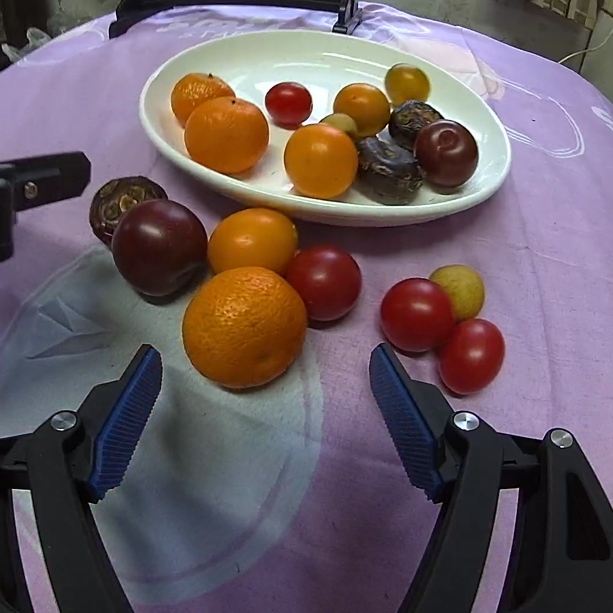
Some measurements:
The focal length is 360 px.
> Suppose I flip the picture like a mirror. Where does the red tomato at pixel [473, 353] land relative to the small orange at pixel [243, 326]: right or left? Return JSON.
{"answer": "left"}
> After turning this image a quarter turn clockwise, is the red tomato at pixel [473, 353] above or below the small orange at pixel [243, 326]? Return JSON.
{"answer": "below"}
